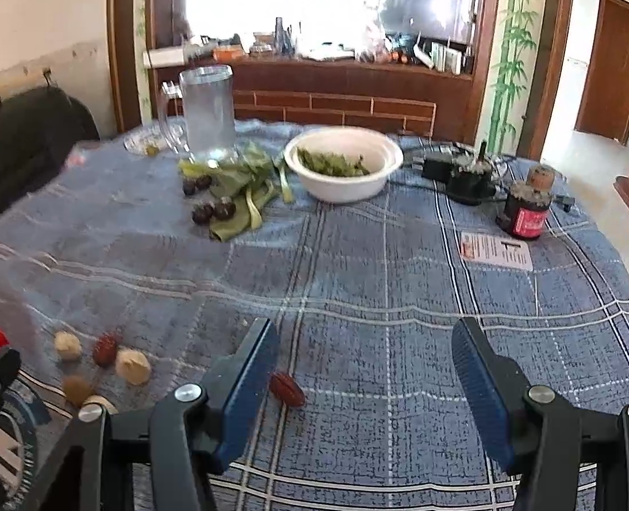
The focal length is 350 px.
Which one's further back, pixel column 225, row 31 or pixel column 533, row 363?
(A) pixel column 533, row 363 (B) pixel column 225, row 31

B

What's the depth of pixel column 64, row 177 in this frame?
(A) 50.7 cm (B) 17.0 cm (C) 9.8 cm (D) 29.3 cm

A

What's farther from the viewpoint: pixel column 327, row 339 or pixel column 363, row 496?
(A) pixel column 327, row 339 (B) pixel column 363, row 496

A

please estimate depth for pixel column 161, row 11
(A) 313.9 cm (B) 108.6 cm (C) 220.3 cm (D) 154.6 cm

B

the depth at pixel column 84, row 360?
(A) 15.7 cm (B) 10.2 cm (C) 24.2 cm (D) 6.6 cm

C

